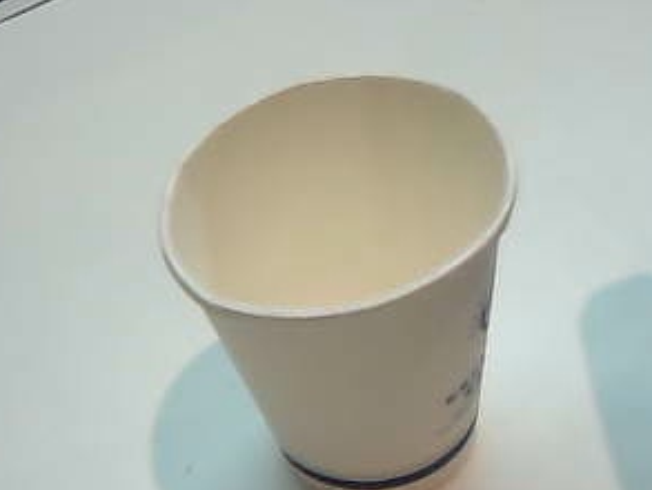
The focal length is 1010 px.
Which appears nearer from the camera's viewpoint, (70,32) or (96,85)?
(96,85)

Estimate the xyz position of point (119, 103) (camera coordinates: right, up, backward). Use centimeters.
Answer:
(-7.9, 5.4, -39.0)

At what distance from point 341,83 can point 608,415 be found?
10.8cm

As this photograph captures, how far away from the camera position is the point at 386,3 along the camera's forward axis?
1.346ft

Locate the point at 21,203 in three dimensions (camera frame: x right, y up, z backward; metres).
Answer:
(-0.107, 0.014, -0.356)

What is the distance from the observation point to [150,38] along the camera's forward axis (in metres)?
0.42

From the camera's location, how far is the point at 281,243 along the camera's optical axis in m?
0.24

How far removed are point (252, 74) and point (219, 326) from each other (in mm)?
207

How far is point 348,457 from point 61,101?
22.6cm

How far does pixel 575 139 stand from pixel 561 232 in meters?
0.04

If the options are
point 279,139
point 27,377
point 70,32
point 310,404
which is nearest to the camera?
point 310,404

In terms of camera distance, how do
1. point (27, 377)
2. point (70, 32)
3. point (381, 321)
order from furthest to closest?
point (70, 32) > point (27, 377) > point (381, 321)

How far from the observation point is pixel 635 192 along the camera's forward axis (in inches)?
12.30

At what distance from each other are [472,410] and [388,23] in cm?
20.4

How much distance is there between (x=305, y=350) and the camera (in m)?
0.19

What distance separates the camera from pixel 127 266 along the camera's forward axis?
32.4 cm

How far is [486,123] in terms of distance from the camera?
213 millimetres

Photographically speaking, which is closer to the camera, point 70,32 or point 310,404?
point 310,404

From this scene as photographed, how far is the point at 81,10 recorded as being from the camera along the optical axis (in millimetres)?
445

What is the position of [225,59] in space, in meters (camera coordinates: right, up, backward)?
(-0.039, 0.072, -0.400)

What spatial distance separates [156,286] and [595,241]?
13.4cm

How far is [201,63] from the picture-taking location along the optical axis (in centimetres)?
40.1

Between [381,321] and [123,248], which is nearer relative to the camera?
[381,321]
